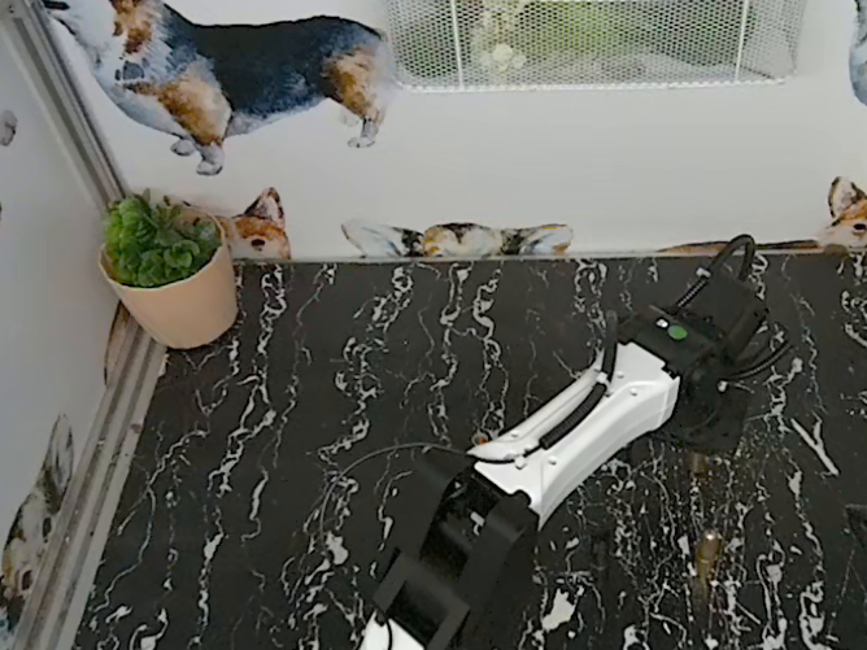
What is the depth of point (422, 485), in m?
0.64
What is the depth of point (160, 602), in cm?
94.5
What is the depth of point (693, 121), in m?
1.12
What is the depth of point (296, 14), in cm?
101.1
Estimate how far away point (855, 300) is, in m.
1.20
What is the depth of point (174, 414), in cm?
110.3
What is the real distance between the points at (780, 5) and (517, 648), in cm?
68.5
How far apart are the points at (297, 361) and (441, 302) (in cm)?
18.7
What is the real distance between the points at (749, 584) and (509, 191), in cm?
56.4
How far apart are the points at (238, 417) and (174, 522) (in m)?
0.14
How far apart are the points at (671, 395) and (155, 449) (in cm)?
62.7
